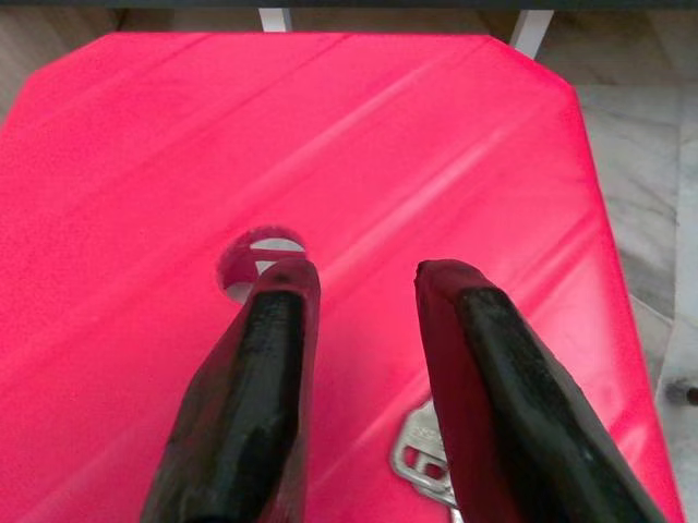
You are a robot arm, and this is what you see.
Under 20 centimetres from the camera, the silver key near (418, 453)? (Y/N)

Y.

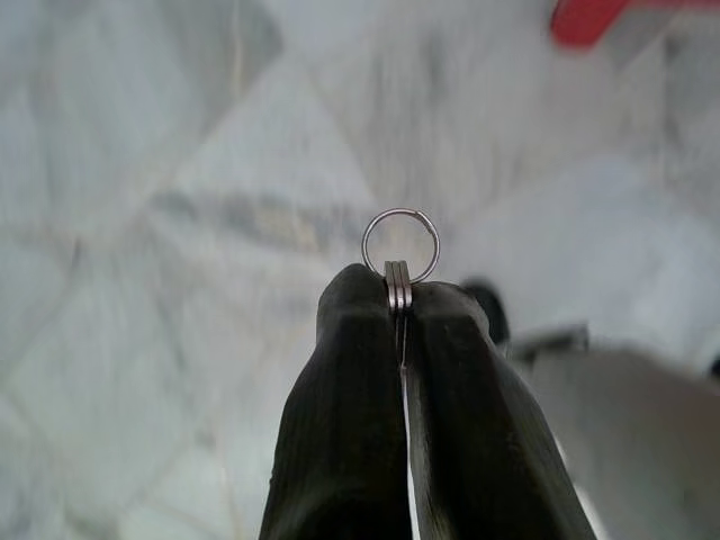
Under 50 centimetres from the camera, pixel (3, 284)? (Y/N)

N.

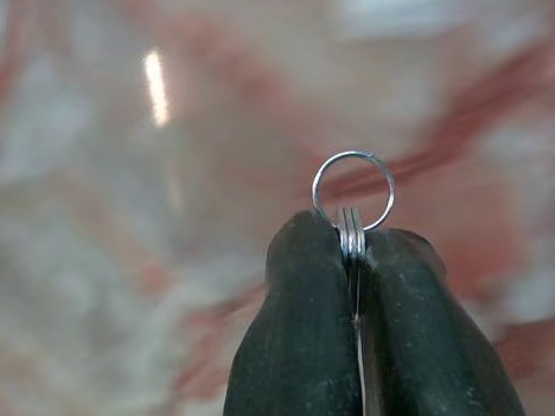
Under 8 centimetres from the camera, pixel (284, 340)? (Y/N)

Y.

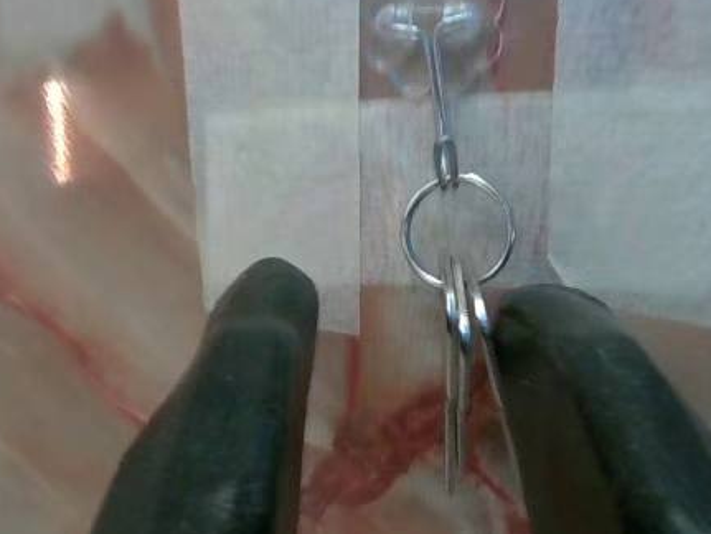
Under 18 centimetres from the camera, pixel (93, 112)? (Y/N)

Y.

